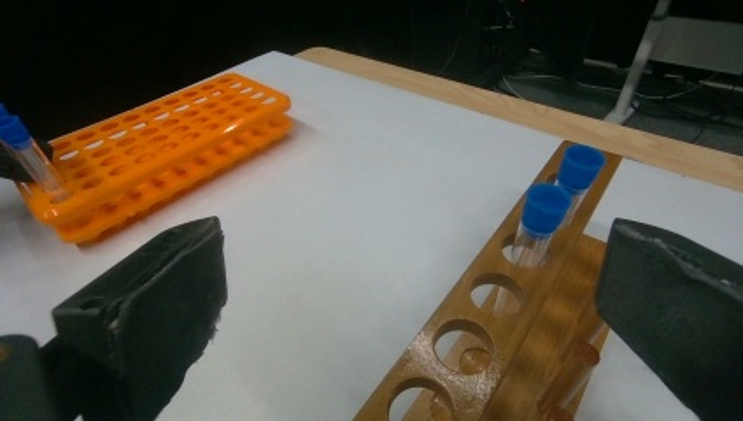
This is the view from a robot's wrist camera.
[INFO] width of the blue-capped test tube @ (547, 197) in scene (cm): 1.3
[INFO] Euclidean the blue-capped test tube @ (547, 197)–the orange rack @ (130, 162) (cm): 33.7
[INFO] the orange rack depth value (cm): 33.2
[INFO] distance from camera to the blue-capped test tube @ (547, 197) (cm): 14.8
